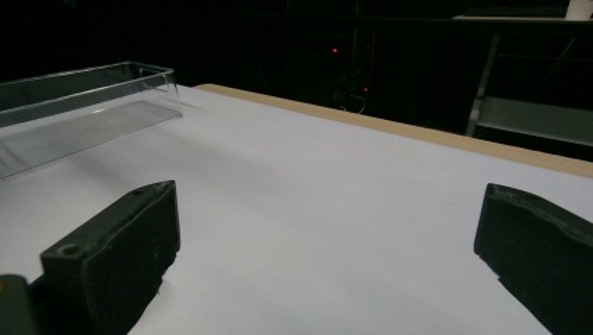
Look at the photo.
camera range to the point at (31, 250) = 254 millimetres
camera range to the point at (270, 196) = 300 millimetres
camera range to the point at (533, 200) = 80 millimetres
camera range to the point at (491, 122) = 1494 millimetres
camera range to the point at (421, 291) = 202 millimetres
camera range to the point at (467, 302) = 193 millimetres
